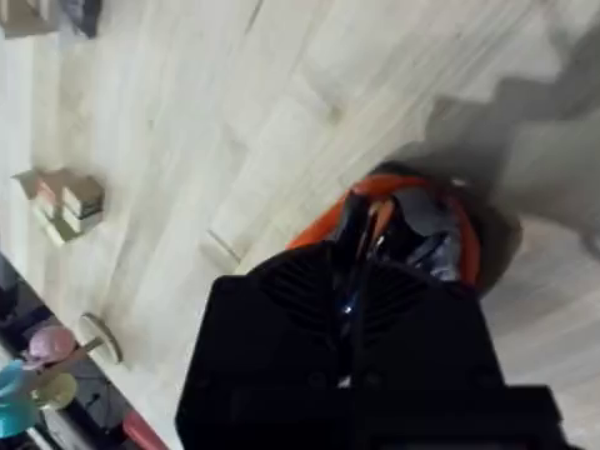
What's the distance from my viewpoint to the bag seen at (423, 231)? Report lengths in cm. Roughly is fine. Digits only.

22

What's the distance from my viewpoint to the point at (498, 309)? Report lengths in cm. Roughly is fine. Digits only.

29

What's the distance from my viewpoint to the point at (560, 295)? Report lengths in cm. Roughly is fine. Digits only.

26

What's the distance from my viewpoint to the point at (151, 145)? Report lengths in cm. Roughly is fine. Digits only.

45

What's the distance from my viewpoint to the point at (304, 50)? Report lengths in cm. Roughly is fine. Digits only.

29

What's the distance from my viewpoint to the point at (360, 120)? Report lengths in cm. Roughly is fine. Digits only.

29

